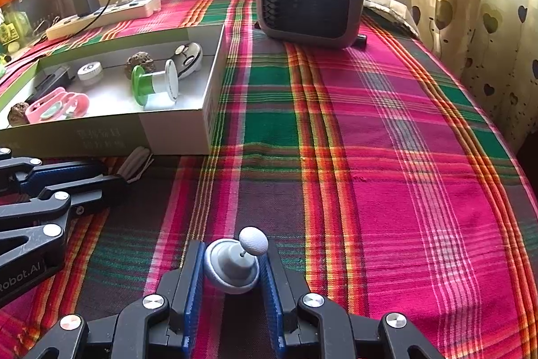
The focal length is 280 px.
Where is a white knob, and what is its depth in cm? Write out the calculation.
Position in the image: (252, 237)
Endpoints: (239, 234), (267, 248)
Size in pixels = sqrt((267 - 239)**2 + (248 - 234)**2) = 31 px
Actual size ~ 1.2 cm
Depth = focal length * actual size / size in pixels = 280 * 1.2 / 31 = 10.8 cm
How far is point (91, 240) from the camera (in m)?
0.139
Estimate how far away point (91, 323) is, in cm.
6.9
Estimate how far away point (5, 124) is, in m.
0.221
